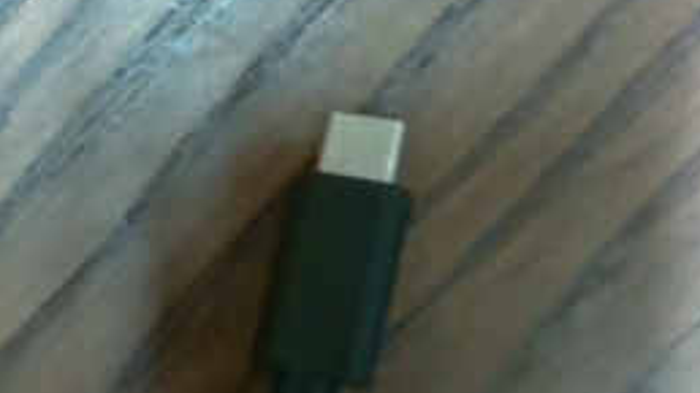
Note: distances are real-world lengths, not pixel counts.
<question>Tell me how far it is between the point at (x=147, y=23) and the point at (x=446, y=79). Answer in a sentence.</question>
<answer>I get 3.2 cm.</answer>
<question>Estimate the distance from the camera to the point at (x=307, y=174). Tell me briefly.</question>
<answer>Looks like 9.2 cm.</answer>
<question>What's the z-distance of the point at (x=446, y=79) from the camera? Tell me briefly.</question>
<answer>Roughly 9.6 cm.</answer>
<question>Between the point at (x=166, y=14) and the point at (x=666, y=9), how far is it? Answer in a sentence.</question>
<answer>They're about 5.2 cm apart.</answer>
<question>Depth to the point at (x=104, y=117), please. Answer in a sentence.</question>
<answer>I'd estimate 9.4 cm.</answer>
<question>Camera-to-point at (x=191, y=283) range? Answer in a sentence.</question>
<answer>It's about 9.5 cm away.</answer>
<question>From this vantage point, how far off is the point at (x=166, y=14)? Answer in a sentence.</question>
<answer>It's about 9.4 cm away.</answer>
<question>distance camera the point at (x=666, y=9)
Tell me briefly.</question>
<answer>Estimated at 9.8 cm.</answer>
